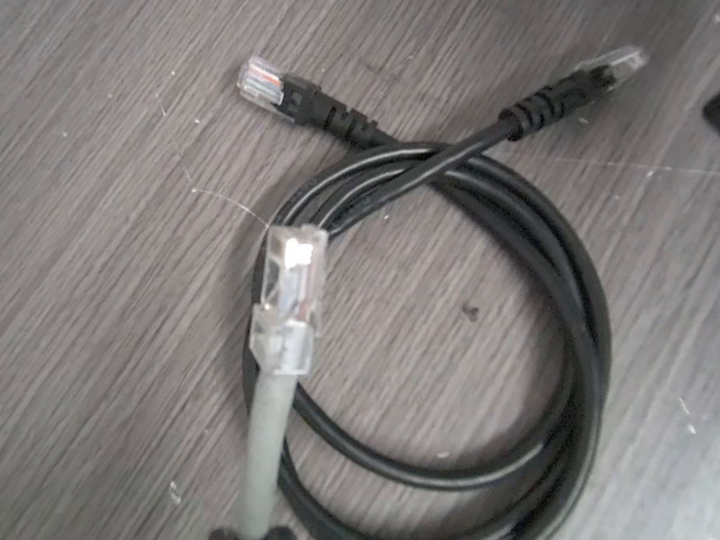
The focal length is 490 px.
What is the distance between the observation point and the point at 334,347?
0.487 ft

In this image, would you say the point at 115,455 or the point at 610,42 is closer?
the point at 115,455

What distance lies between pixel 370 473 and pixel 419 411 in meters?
0.022

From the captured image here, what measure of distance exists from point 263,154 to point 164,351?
2.76 inches

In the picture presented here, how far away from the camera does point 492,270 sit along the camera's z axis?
0.159 m

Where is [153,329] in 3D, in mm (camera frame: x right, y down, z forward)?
(-66, 18, 144)

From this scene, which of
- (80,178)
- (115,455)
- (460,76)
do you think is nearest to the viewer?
(115,455)

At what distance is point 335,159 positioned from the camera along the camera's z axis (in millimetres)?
165

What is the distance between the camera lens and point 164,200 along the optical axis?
0.513ft

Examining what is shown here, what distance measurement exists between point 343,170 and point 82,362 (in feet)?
0.330

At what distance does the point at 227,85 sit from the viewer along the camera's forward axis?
0.556 feet

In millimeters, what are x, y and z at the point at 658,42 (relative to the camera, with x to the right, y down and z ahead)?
(92, -68, 184)

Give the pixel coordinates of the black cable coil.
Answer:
(583,333)

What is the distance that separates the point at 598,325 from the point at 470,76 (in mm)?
84

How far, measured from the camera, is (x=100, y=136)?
16.1 cm

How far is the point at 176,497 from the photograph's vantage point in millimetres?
132

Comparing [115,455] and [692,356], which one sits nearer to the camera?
[115,455]

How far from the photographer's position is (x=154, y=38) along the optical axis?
0.173 metres
